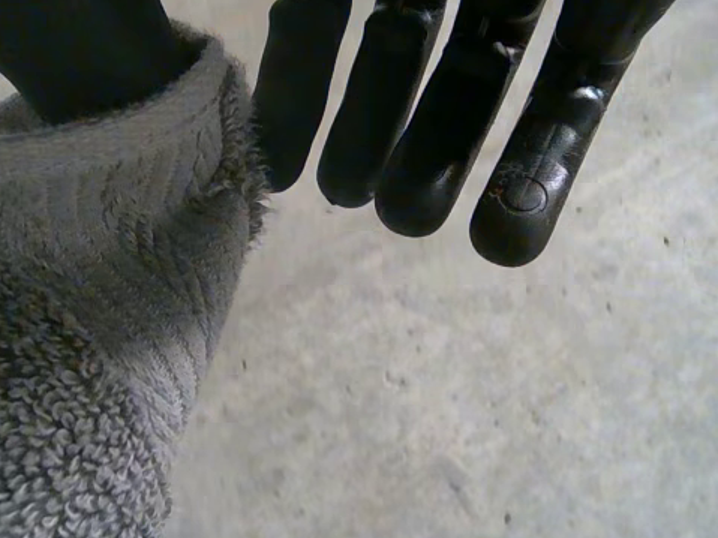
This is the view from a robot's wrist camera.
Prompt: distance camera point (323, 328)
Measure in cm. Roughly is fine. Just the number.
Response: 71

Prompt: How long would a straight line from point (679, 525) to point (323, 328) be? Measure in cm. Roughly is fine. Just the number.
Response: 45

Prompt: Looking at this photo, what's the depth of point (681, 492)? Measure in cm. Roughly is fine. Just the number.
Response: 68

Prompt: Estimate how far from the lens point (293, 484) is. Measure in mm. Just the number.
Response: 657

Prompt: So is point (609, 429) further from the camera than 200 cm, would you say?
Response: no

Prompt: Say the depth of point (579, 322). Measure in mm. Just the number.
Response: 725

